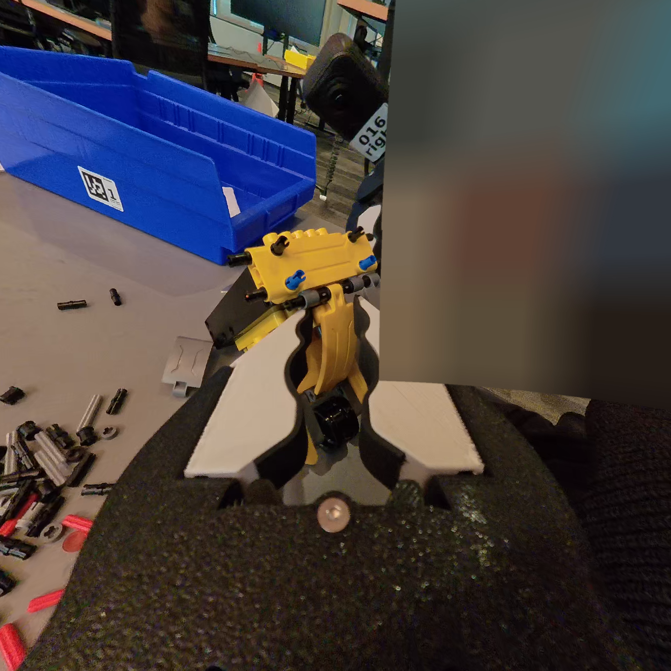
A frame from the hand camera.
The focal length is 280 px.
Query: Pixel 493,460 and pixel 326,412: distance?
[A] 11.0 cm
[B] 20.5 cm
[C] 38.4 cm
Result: A
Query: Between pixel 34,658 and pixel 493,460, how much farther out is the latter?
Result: 2.6 cm
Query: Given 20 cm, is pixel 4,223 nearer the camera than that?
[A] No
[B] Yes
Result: A
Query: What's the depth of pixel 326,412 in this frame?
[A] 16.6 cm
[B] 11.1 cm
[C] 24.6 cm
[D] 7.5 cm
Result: A
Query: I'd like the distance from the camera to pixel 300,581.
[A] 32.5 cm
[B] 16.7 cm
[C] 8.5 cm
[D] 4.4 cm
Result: D
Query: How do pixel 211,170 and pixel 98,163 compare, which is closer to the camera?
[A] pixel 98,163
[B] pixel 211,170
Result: B
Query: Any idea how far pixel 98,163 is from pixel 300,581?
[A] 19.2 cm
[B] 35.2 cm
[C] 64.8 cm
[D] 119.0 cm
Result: B
